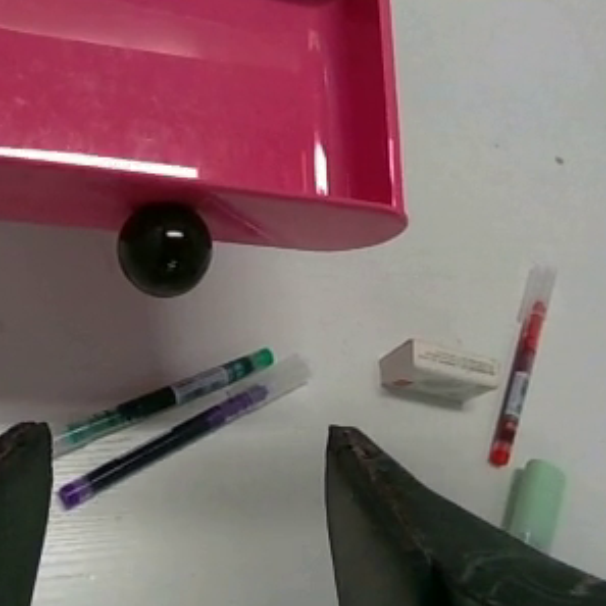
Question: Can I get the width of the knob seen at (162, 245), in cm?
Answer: 3.0

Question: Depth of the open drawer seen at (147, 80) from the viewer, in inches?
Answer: 11.3

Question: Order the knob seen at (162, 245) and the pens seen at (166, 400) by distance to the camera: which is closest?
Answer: knob

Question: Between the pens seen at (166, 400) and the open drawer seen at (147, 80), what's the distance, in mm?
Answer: 147

